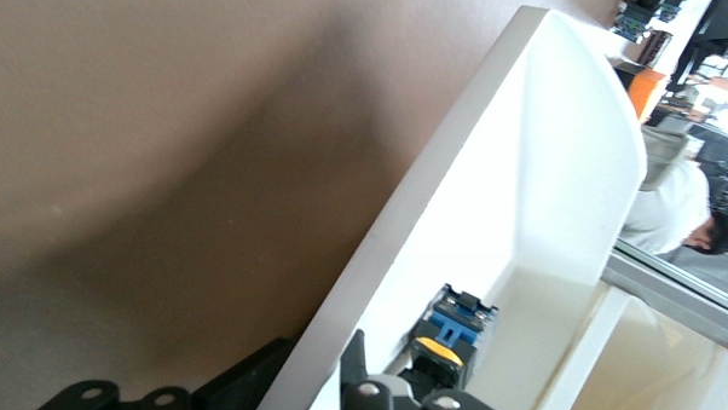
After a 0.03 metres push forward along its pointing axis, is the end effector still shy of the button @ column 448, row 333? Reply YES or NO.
YES.
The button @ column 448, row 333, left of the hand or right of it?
Right.
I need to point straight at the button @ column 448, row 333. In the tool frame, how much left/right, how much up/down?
Right 0.063 metres, down 0.025 metres.
